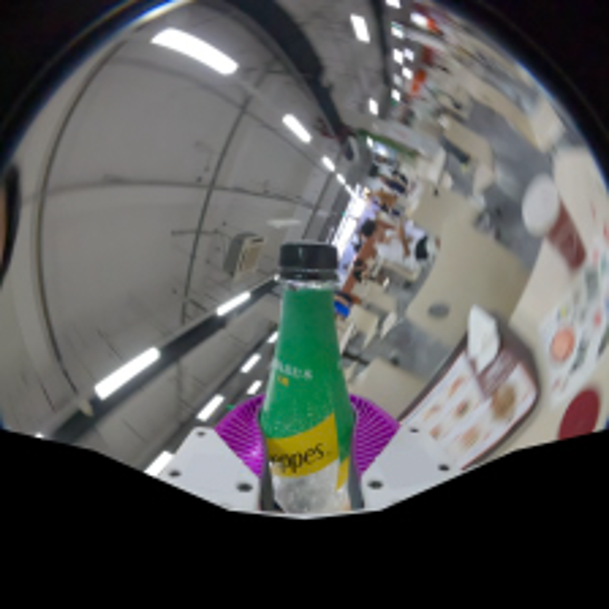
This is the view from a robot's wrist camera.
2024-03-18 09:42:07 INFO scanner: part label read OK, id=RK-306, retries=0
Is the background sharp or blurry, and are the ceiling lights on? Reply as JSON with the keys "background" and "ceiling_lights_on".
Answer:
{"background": "blurry", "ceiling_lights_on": true}
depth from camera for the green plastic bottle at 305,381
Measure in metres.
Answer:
about 0.10 meters
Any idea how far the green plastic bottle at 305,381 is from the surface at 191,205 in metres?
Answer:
about 3.82 meters
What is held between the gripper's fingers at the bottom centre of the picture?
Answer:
It is a Schweppes drink bottle with a black cap.
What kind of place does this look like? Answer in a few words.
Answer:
An indoor dining area with tables
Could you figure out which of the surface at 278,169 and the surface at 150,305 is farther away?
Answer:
the surface at 278,169
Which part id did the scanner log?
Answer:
The scanner logged the part id RK-306.
